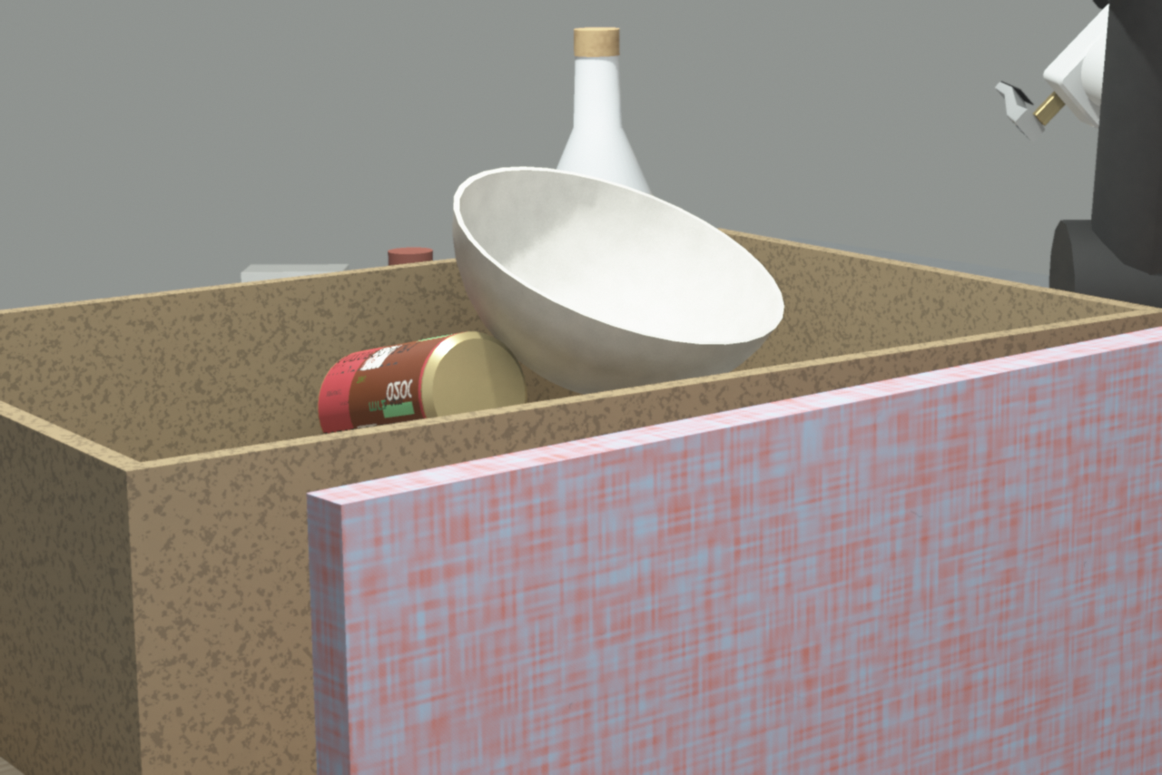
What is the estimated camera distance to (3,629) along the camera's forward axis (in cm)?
118.6

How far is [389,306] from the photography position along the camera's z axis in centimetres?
155.0

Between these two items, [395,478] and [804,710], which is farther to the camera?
[804,710]

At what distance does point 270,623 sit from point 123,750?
0.266 ft

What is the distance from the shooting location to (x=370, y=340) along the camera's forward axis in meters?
1.55

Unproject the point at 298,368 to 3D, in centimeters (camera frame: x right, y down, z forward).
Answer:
(-16.7, -1.1, 152.2)

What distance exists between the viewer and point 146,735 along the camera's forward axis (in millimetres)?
1067

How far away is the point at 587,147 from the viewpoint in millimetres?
1671

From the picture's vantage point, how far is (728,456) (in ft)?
2.99

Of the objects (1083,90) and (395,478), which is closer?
(395,478)

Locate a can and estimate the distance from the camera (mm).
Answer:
(419, 382), 1348 mm

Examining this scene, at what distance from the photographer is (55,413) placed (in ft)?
4.72

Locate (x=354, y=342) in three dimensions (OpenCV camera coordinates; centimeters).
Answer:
(-13.6, -2.7, 154.0)

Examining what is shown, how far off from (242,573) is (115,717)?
0.268ft

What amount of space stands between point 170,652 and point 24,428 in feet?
0.44

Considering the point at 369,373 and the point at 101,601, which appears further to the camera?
the point at 369,373

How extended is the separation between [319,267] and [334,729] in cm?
236.4

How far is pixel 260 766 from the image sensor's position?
43.28 inches
